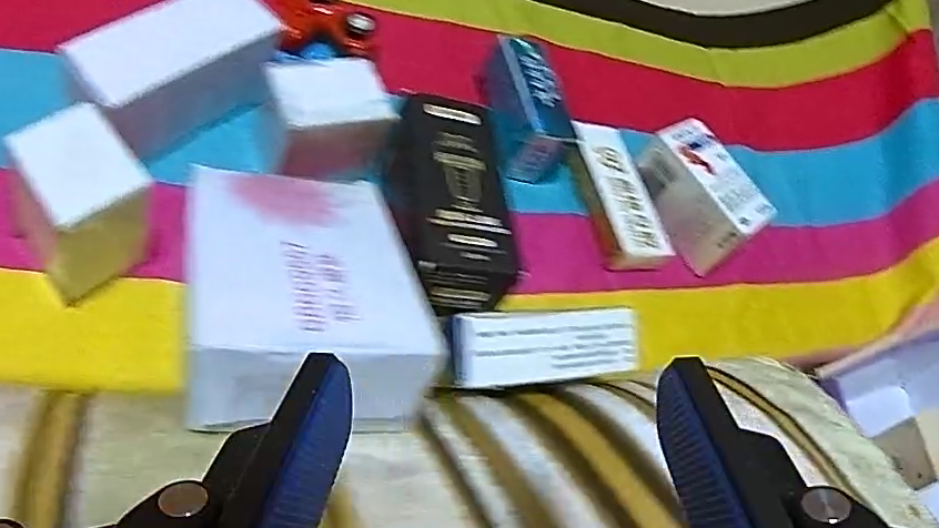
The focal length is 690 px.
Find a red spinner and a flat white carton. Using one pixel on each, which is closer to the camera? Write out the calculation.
Red spinner: pixel (323, 12), depth ≈ 28.6 cm
Flat white carton: pixel (544, 344), depth ≈ 22.5 cm
Depths: 22.5 < 28.6
Answer: flat white carton
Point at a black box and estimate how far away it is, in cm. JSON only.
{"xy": [457, 201], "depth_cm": 24.4}
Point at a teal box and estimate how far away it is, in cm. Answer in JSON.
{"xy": [527, 103], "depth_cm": 31.4}
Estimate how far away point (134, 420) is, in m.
0.16
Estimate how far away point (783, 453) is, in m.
0.09
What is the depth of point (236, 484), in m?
0.08
